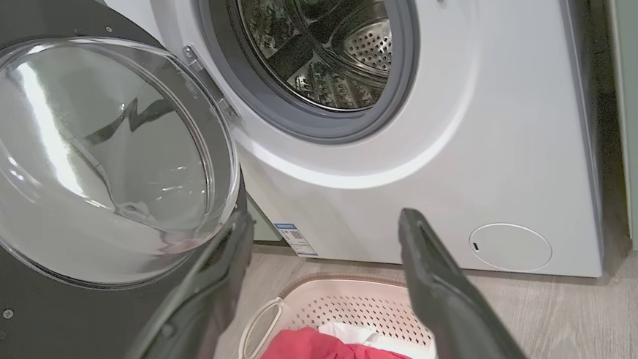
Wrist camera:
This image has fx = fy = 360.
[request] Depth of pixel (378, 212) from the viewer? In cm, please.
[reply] 61 cm.
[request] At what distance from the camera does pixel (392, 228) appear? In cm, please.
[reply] 62 cm.
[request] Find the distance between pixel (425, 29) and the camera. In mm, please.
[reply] 378 mm.
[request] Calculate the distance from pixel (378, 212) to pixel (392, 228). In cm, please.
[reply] 4 cm.
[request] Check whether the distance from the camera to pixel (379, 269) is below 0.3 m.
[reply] No.
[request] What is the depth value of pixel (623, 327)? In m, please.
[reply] 0.45 m.
